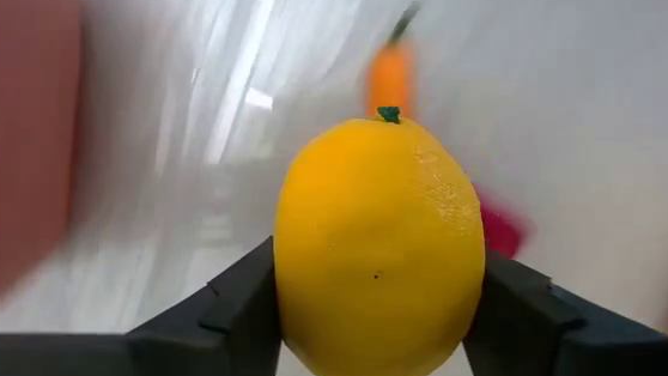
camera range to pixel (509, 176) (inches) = 6.1
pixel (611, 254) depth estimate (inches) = 6.4
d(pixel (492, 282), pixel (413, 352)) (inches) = 0.8
